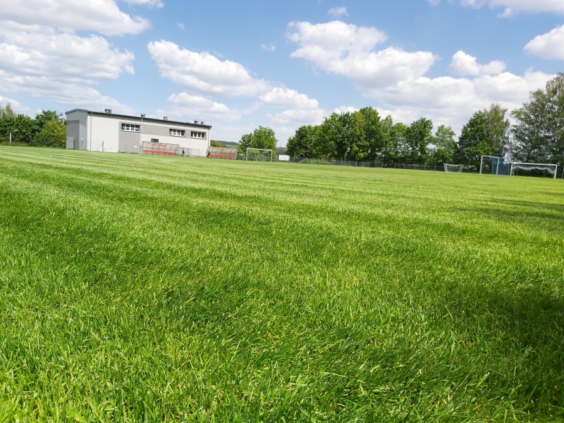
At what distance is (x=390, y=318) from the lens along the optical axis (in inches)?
70.2

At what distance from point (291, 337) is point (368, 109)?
263ft

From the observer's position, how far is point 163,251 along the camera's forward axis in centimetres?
266

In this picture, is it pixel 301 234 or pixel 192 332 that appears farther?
pixel 301 234

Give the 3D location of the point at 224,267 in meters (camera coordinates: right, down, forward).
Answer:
(-0.37, 0.36, 2.38)

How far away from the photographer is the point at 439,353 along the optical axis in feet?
4.93

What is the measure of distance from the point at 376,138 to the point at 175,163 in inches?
2433

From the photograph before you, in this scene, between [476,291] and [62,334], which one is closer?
[62,334]

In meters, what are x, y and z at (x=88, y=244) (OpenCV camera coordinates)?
(-1.42, 0.24, 2.70)

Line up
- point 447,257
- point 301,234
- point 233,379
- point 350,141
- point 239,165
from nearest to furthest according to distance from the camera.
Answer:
point 233,379
point 447,257
point 301,234
point 239,165
point 350,141

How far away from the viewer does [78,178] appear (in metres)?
7.49

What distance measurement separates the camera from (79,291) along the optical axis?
6.12 feet

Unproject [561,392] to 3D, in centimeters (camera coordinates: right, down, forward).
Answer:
(99, 64, 130)

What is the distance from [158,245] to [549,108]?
70.0 metres

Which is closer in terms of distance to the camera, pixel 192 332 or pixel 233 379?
pixel 233 379

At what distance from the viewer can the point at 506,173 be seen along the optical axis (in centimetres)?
5000

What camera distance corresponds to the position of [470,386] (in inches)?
51.4

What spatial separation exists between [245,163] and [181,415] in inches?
1322

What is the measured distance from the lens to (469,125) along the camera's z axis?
224ft

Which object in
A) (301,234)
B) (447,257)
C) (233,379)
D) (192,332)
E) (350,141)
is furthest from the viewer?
(350,141)

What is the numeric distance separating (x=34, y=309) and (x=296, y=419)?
4.21ft

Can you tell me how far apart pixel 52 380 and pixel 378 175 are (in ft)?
73.3

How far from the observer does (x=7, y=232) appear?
9.38 ft
